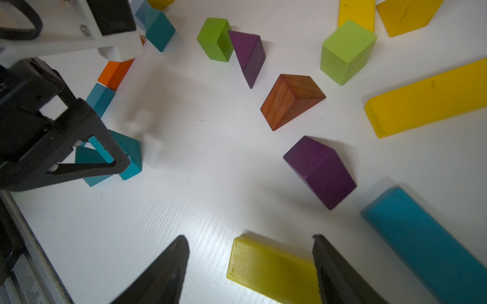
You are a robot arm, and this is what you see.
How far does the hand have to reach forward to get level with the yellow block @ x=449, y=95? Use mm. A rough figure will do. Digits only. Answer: 66
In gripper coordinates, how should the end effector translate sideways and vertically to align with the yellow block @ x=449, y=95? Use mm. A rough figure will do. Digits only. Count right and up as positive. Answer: [146, 65]
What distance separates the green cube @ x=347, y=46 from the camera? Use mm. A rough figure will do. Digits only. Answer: 142
